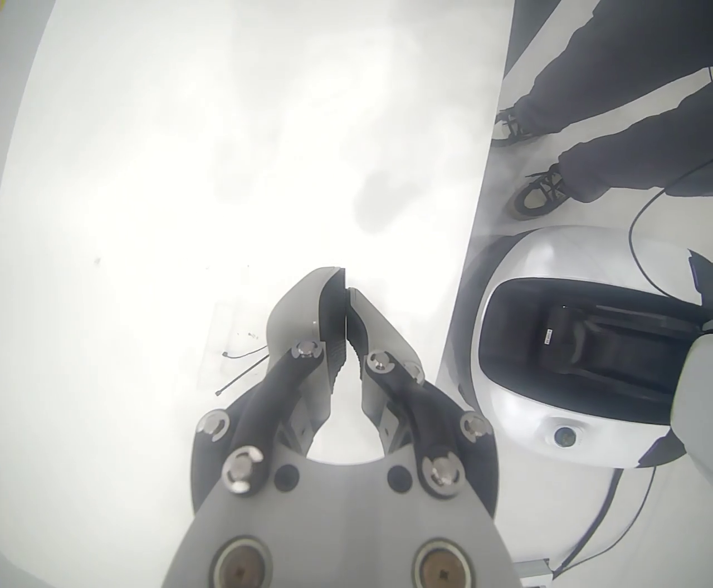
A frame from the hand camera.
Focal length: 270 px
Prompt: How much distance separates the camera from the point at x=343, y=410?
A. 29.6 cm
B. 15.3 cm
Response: A

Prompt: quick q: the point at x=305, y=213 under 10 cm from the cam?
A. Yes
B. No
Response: B

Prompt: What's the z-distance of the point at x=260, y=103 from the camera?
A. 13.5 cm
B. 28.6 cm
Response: B

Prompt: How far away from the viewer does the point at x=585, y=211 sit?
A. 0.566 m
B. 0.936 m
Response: B

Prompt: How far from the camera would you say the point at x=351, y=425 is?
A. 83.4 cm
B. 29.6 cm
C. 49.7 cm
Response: B

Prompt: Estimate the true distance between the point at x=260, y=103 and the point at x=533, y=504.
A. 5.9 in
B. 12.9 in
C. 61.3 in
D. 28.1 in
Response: C

